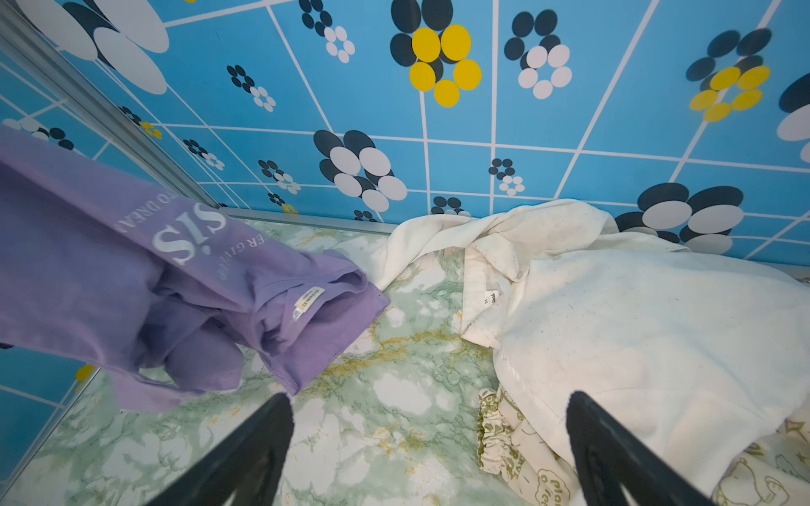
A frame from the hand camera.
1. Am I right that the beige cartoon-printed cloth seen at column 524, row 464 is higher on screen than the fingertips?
No.
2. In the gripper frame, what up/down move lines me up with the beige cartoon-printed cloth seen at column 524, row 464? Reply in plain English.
Shift 0.248 metres down.
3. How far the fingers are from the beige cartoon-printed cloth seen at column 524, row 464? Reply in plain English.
Distance from the fingertips to the beige cartoon-printed cloth seen at column 524, row 464: 0.292 metres.
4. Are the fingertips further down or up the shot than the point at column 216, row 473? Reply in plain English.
In the shot, the fingertips appear further up.
